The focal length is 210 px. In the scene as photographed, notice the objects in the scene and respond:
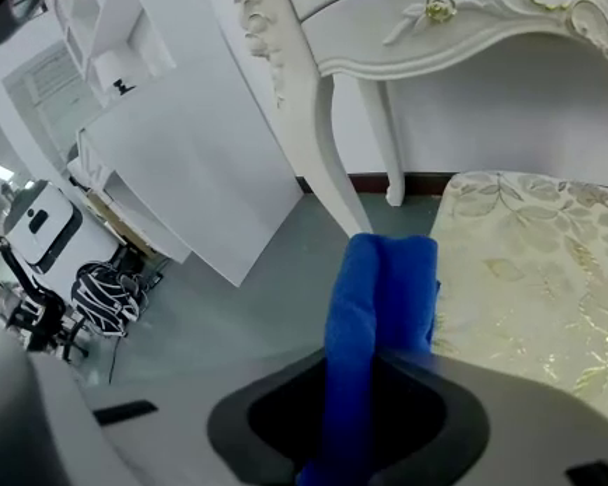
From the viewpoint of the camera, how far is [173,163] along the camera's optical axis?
0.646 meters

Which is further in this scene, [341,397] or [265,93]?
[265,93]

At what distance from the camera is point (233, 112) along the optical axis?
763 millimetres

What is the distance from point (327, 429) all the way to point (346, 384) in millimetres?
27

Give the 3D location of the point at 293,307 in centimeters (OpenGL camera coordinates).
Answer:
(-3.9, -21.6, -70.6)

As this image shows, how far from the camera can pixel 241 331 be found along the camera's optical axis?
2.459 feet

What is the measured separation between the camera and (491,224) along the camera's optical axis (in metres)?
0.109

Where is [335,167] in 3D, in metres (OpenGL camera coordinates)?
(0.050, 0.126, -0.337)

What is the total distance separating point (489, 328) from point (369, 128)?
29.41 inches

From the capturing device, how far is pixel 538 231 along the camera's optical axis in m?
0.086

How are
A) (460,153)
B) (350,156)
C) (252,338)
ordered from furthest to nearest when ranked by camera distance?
(350,156)
(252,338)
(460,153)

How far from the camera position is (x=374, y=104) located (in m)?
0.486

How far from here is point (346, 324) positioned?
3.78 inches

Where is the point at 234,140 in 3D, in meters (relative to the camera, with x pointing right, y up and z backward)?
(-0.284, 0.397, -0.794)

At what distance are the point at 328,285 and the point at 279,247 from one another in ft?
1.034

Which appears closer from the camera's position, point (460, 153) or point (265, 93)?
point (460, 153)

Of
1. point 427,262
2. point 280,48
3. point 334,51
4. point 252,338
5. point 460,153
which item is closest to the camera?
point 427,262

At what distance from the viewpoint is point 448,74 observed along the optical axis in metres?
0.389

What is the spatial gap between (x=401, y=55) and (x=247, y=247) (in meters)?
0.850

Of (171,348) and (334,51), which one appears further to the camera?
(171,348)

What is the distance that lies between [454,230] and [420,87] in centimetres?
59.6

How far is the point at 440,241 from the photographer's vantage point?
0.127 meters

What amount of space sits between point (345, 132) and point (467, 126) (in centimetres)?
42.7
